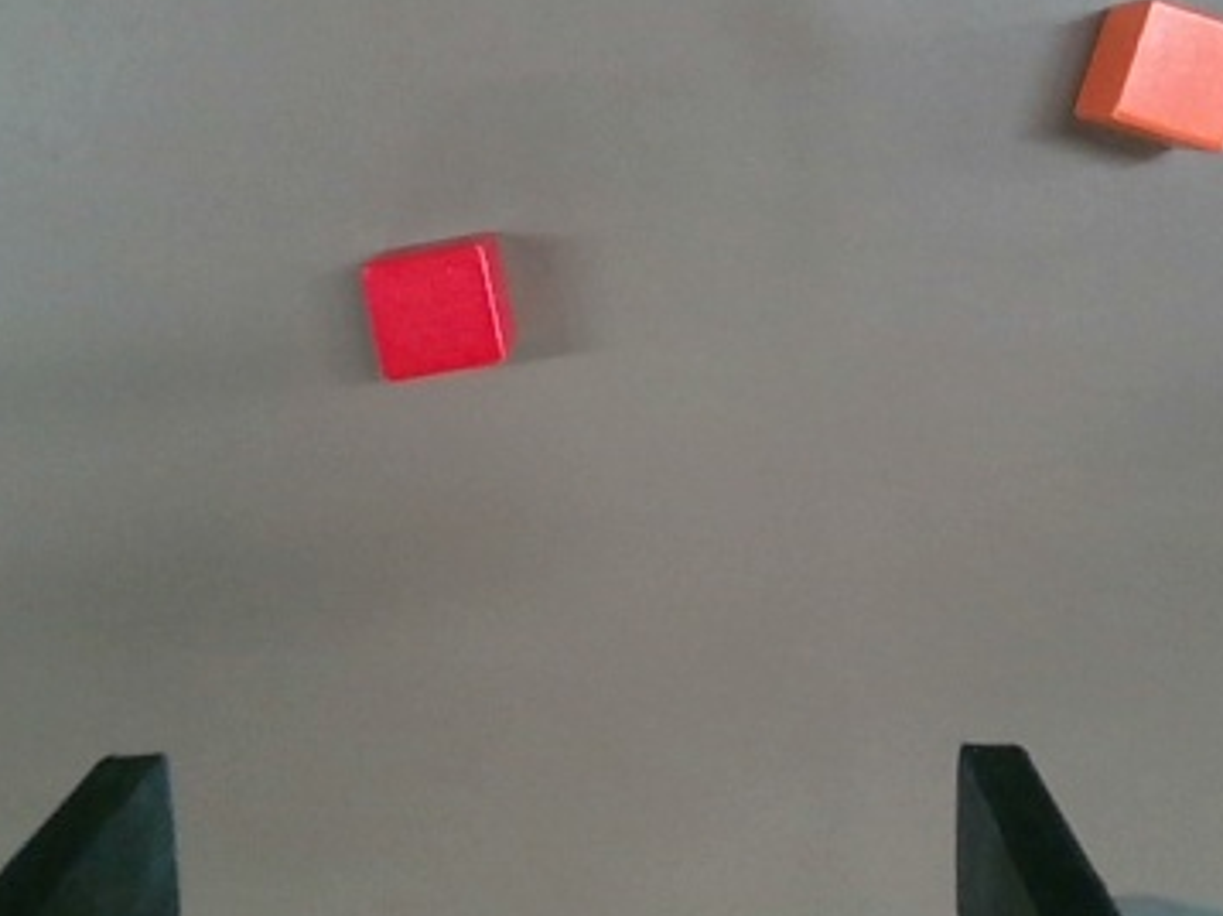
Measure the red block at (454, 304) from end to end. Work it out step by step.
True span ≈ 5.5 cm
Endpoints: (369, 321), (507, 295)
Apparent span = sqrt((507 - 369)^2 + (321 - 295)^2) = 140 px
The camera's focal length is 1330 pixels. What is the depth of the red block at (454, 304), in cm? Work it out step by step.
Depth = focal length * true span / apparent span = 1330 * 5.5 / 140 = 52.2 cm
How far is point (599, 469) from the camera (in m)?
0.580
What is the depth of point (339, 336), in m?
0.569
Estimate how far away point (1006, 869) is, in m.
0.127
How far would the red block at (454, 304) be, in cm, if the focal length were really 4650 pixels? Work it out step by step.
Depth = focal length * true span / apparent span = 4650 * 5.5 / 140 = 182.7 cm
